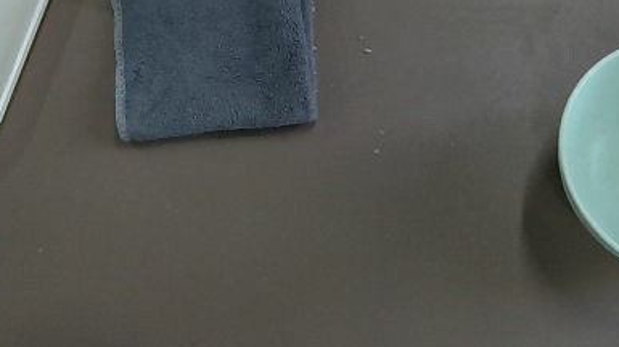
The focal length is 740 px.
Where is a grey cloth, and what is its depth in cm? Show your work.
Pixel: (213, 24)
Edge pixels: (115, 49), (312, 28)
Size in pixels = √((312 - 115)² + (49 - 28)²) = 198 px
Actual size ≈ 12.6 cm
Distance = focal length × actual size / size in pixels = 740 × 12.6 / 198 = 47.1 cm
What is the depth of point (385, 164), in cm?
45.3
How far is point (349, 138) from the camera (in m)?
0.459
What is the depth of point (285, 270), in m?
0.433
